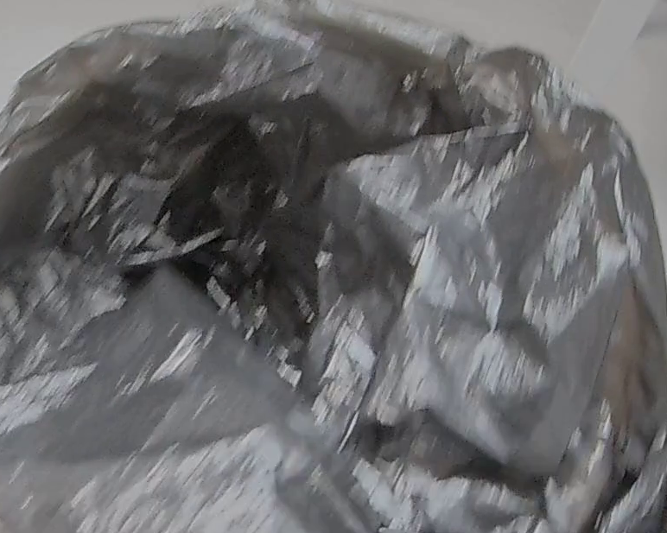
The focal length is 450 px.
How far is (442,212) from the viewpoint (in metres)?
0.139

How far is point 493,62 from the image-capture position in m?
0.153

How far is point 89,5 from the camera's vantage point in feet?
1.726

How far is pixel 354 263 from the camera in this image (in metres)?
0.151

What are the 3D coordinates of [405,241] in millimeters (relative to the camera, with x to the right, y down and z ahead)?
(21, -7, 137)

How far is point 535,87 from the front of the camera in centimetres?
14.6

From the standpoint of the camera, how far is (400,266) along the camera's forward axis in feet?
0.451

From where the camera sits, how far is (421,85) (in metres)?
0.167

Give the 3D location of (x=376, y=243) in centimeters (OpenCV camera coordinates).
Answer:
(1.3, -0.7, 14.3)

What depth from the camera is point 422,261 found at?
132 millimetres

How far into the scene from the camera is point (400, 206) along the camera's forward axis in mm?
140

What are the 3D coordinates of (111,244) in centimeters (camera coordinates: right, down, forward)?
(-8.6, -1.0, 16.3)

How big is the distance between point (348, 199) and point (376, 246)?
1.7 cm

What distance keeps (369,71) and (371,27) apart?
0.64 inches
